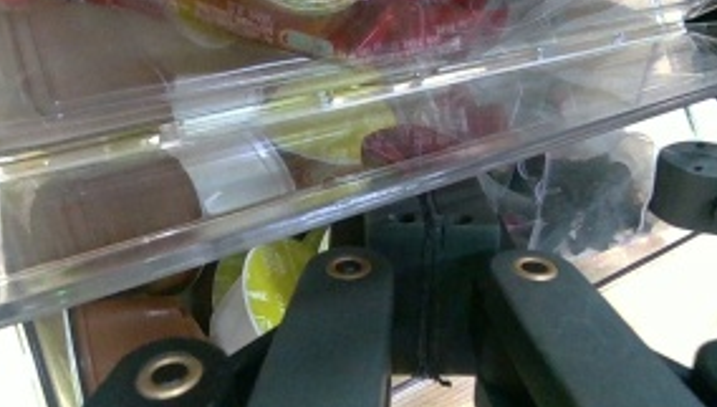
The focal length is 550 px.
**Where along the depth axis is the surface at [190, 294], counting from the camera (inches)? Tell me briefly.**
In camera coordinates, the surface at [190, 294] has a depth of 7 inches.

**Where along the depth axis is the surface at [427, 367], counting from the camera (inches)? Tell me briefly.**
In camera coordinates, the surface at [427, 367] has a depth of 3 inches.

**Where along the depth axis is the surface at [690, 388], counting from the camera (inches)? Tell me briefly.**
In camera coordinates, the surface at [690, 388] has a depth of 2 inches.

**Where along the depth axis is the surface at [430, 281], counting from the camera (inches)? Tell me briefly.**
In camera coordinates, the surface at [430, 281] has a depth of 3 inches.

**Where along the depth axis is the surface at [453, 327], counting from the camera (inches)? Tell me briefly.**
In camera coordinates, the surface at [453, 327] has a depth of 3 inches.

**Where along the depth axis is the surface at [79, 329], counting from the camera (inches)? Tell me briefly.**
In camera coordinates, the surface at [79, 329] has a depth of 5 inches.

